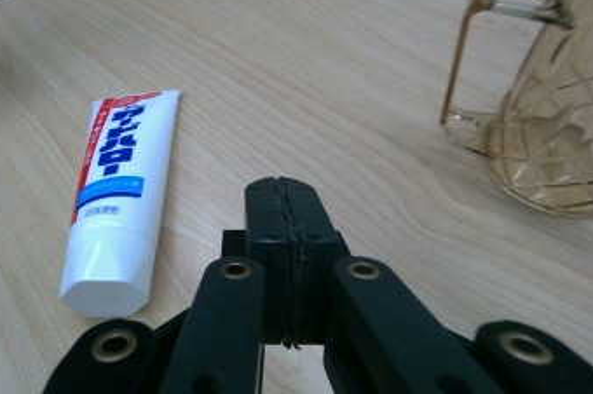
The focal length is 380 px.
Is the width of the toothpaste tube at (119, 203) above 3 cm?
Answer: Yes.
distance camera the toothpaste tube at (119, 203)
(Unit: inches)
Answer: 7.3 in.
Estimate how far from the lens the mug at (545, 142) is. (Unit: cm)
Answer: 16.6 cm.
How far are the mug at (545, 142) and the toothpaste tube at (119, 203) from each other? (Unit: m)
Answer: 0.196 m.
